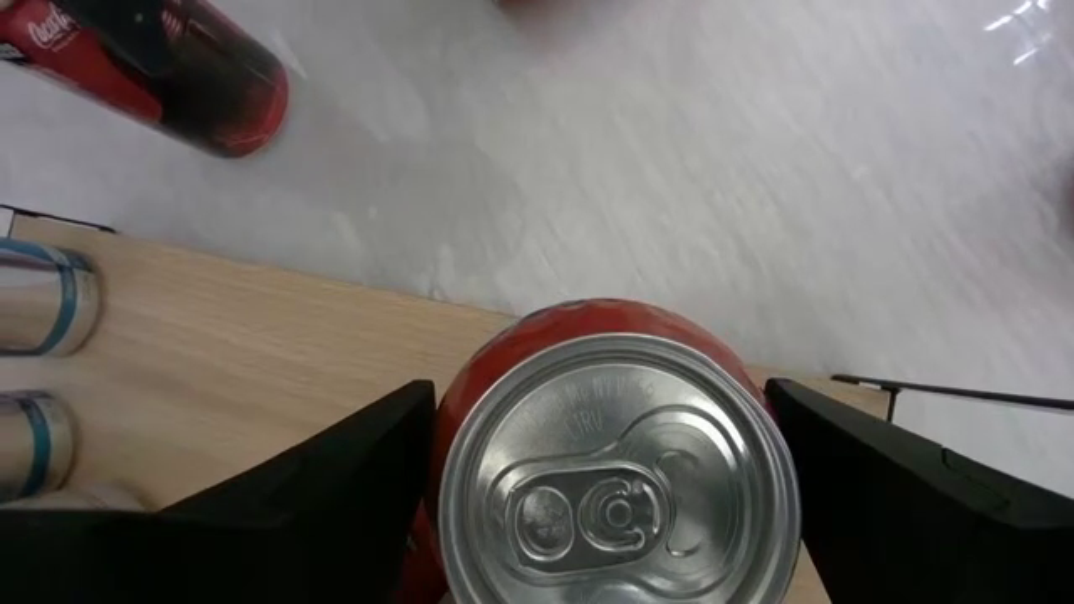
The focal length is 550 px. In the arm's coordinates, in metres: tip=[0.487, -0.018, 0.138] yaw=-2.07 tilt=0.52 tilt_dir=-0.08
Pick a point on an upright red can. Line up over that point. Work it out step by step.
Upright red can: at (613, 453)
Going straight down, the gripper lands at: (591, 402)
Offset right in the picture: about 0.007 m
Offset up in the picture: about -0.006 m
Picture right, in the arm's axes = (cos(yaw), sin(yaw)) = (cos(-2.07), sin(-2.07)) = (-0.479, -0.878)
Picture up, in the arm's axes = (-sin(yaw), cos(yaw)) = (0.878, -0.479)
Move = offset right * picture right + offset up * picture up = 0.007 * (-0.479, -0.878) + (-0.006) * (0.878, -0.479) = (-0.009, -0.003) m
Target = tip + move = (0.487, -0.018) + (-0.009, -0.003) = (0.478, -0.021) m
Distance to move = sqrt((-0.009)^2 + (-0.003)^2) = 0.009 m
Already lined up (within 0.02 m)? 0.009 < 0.02, so yes
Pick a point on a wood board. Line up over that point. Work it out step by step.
Wood board: at (252, 354)
Going straight down, the gripper lands at: (591, 402)
Offset right in the picture: about -0.161 m
Offset up in the picture: about 0.015 m
Picture right, in the arm's axes = (cos(yaw), sin(yaw)) = (cos(-2.07), sin(-2.07)) = (-0.479, -0.878)
Picture up, in the arm's axes = (-sin(yaw), cos(yaw)) = (0.878, -0.479)
Move = offset right * picture right + offset up * picture up = -0.161 * (-0.479, -0.878) + 0.015 * (0.878, -0.479) = (0.090, 0.134) m
Target = tip + move = (0.487, -0.018) + (0.090, 0.134) = (0.577, 0.116) m
Distance to move = sqrt(0.090^2 + 0.134^2) = 0.161 m
Already lined up (within 0.02 m)? 0.161 >= 0.02, so no
